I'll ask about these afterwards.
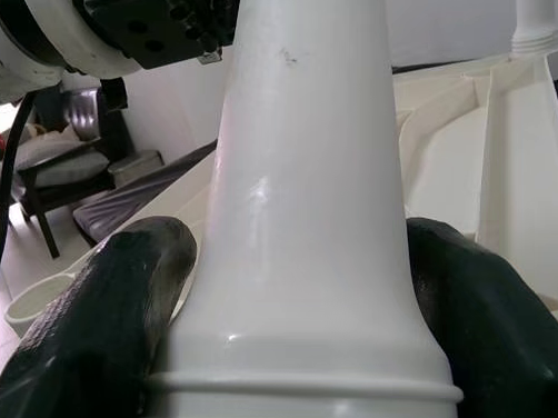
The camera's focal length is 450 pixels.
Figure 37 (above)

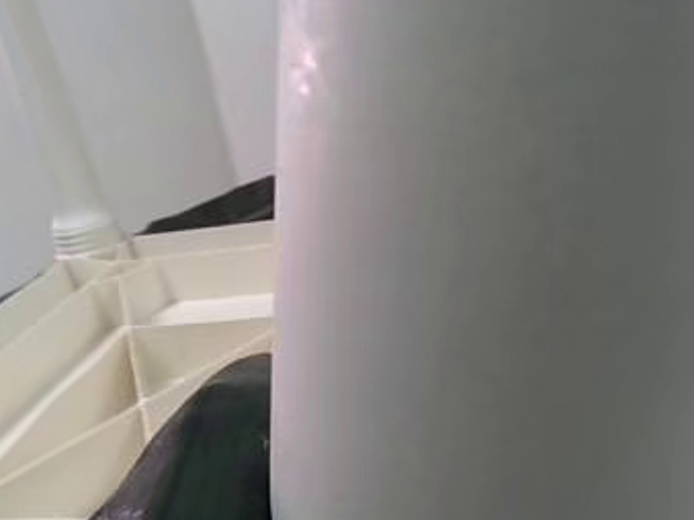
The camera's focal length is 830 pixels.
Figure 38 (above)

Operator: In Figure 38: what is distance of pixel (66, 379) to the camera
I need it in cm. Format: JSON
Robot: {"answer_cm": 50.3}
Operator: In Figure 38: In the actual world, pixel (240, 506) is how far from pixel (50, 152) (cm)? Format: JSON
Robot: {"answer_cm": 58.7}
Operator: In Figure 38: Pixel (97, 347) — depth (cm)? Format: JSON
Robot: {"answer_cm": 53.8}
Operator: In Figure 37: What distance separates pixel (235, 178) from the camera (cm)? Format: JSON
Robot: {"answer_cm": 7.6}
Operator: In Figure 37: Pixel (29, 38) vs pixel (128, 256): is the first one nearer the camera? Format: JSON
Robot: {"answer": false}
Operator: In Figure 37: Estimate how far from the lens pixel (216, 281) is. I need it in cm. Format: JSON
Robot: {"answer_cm": 6.8}
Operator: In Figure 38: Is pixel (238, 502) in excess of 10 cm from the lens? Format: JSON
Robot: {"answer": false}
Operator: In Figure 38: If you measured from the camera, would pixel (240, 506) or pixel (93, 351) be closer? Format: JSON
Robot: {"answer": "pixel (240, 506)"}
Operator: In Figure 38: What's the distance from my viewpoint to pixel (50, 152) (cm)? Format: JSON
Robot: {"answer_cm": 60.4}
